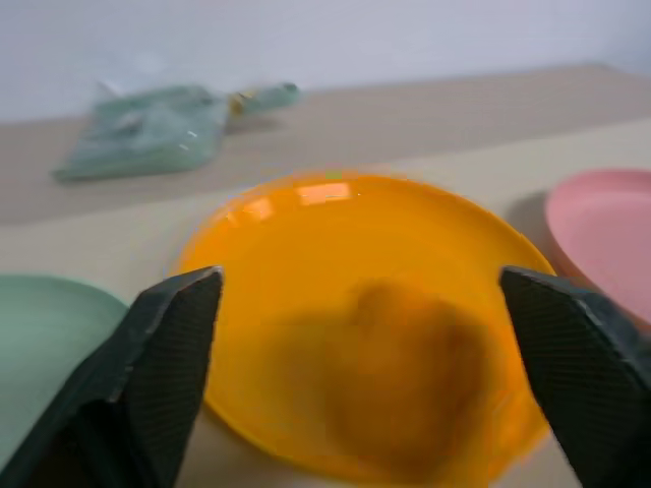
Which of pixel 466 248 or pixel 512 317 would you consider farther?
pixel 466 248

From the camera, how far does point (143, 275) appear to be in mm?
234

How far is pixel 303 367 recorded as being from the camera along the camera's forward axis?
18.5 centimetres

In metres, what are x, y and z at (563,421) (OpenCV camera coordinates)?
(0.045, 0.034, 0.075)

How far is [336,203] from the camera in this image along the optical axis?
0.293m

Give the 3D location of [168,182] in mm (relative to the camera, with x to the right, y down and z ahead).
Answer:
(-128, -51, 324)

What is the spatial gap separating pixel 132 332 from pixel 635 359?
79 millimetres

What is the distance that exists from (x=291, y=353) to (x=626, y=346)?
14.8cm

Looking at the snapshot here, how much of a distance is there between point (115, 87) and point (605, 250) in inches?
20.05

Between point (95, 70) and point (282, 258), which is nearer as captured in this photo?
point (282, 258)

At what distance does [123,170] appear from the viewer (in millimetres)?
341

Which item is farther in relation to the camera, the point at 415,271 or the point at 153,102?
the point at 153,102

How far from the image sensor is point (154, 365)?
64 mm

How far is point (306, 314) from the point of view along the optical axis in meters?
0.212

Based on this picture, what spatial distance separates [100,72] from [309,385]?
0.450 meters

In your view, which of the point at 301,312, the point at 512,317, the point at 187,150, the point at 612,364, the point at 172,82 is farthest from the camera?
the point at 172,82

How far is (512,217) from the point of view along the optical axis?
0.968 ft

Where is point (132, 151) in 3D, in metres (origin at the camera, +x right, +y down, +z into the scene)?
(-0.172, -0.084, 0.355)

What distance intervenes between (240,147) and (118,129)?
11.7 cm

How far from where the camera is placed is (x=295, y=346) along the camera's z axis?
0.638 feet

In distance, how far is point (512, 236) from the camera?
0.811 ft

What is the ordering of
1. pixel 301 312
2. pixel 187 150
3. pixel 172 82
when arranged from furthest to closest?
pixel 172 82, pixel 187 150, pixel 301 312

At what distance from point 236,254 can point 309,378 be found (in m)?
0.098
